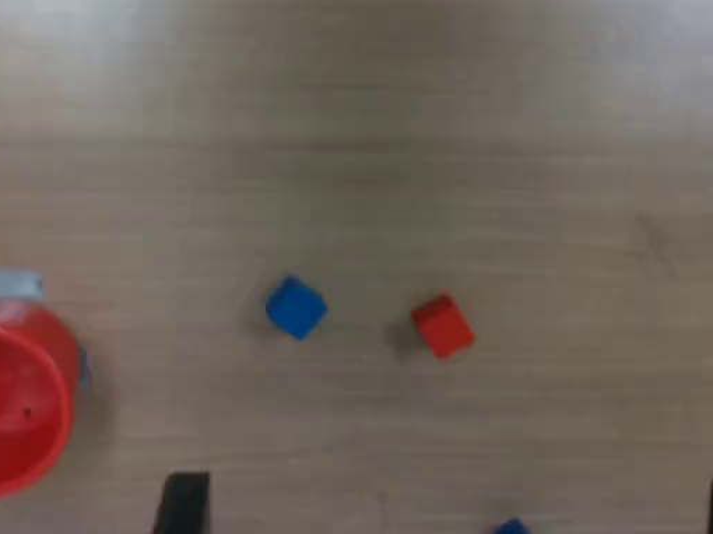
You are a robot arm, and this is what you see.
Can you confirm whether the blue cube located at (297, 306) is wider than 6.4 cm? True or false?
False
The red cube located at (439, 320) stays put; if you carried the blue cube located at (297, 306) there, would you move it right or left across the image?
Right
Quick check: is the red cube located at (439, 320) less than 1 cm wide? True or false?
False
